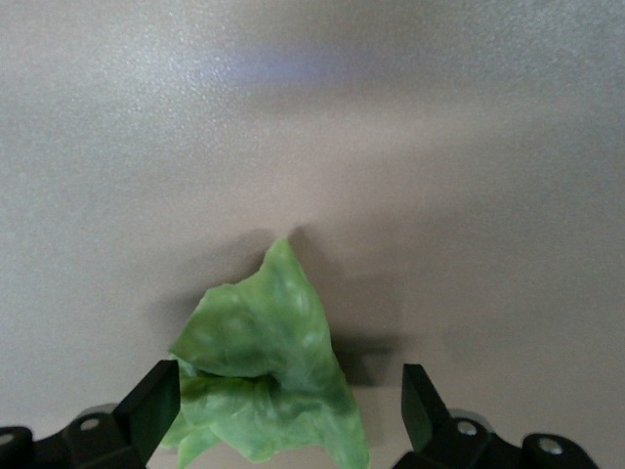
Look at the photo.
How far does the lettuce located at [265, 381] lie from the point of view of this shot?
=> Depth: 14.9 centimeters.
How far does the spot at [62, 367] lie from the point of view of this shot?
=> Depth: 16.8 centimeters.
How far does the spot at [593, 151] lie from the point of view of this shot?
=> Depth: 11.7 centimeters.
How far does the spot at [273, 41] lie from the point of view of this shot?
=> Depth: 10.9 centimeters.
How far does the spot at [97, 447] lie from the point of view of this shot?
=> Depth: 9.3 centimeters.
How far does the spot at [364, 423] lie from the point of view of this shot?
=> Depth: 17.3 centimeters.
